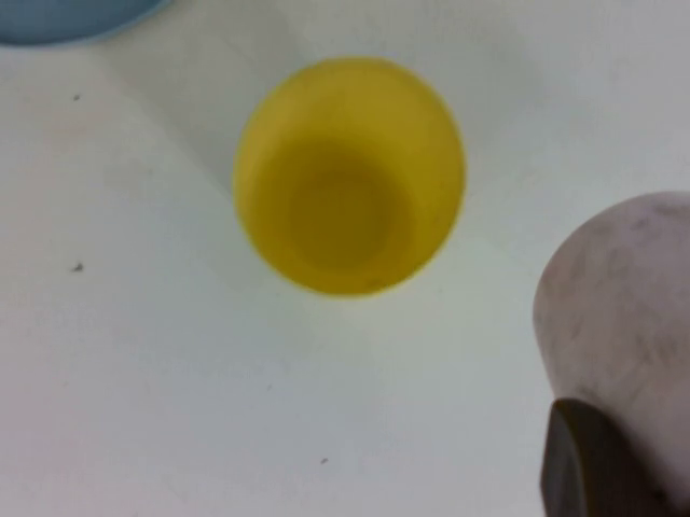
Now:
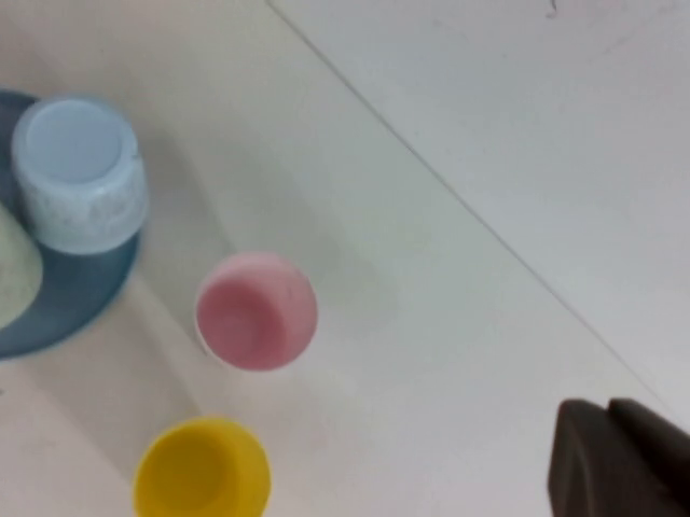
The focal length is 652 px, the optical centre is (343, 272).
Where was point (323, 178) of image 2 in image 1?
out of view
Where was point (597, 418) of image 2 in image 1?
on the gripper
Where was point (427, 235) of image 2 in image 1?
out of view
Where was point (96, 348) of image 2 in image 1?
[188, 42]
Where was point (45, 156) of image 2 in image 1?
out of view
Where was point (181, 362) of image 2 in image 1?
[308, 59]
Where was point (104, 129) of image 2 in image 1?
out of view
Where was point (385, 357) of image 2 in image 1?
[627, 40]
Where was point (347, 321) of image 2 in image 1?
out of view
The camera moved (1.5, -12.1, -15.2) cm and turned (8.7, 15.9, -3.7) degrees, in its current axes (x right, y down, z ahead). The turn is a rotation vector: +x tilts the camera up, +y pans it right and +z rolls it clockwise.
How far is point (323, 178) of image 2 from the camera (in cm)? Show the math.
Same point in image 1: out of view, so can't triangulate
Depth ≈ 52.9 cm
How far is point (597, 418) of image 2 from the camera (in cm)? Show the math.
Same point in image 1: it moves with the camera, so can't triangulate
Depth ≈ 10.6 cm
